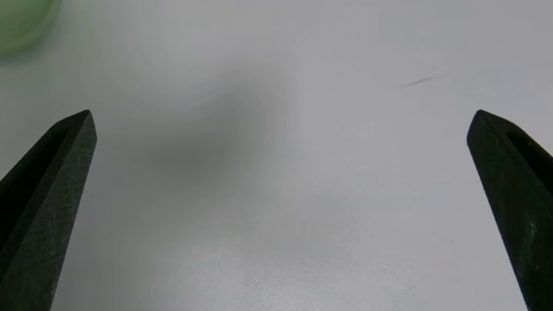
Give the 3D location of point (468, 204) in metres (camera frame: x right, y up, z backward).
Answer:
(0.104, -0.027, -0.277)

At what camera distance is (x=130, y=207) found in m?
0.24

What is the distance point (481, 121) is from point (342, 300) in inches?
6.43

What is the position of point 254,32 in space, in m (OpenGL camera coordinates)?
(-0.012, 0.065, -0.260)

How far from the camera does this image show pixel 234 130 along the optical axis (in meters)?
0.25

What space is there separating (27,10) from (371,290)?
0.23 meters

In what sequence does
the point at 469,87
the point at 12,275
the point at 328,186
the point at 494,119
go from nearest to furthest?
the point at 12,275
the point at 494,119
the point at 328,186
the point at 469,87

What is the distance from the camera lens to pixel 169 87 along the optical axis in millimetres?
248

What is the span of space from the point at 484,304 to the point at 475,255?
0.03 meters

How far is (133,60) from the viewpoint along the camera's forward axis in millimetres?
245

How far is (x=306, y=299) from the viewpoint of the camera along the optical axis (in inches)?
9.98

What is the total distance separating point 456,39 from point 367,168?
9.2 cm

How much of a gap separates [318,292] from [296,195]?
0.05 metres

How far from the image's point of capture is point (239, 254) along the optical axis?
248 mm

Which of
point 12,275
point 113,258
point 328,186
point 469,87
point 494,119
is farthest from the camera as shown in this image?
point 469,87

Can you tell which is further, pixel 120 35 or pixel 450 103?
pixel 450 103

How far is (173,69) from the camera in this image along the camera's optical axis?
0.25m

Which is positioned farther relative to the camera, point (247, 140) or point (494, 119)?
point (247, 140)

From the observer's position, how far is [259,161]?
25.5 cm

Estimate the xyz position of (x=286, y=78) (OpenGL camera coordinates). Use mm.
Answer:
(5, 41, -262)

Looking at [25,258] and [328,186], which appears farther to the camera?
[328,186]

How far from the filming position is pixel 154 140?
24.4 cm

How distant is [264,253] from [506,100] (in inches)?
6.42
